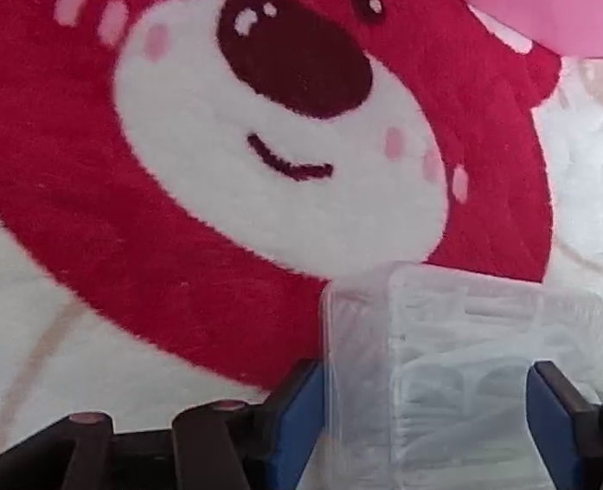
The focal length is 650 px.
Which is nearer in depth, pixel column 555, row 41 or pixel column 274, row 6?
pixel column 274, row 6
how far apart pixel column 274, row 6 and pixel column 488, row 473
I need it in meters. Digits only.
0.151
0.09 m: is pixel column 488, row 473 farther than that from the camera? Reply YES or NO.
YES
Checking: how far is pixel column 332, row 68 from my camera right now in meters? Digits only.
0.203
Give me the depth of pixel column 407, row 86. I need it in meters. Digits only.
0.215
